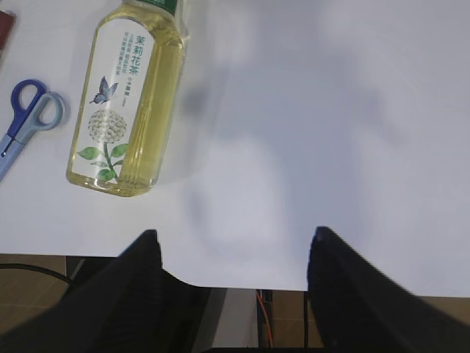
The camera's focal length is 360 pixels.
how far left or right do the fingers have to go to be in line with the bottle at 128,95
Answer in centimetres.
Left: 7.2 centimetres.

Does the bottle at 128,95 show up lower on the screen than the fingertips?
No.

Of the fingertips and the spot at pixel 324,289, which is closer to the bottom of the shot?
The spot at pixel 324,289.

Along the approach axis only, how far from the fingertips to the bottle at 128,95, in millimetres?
161 millimetres.

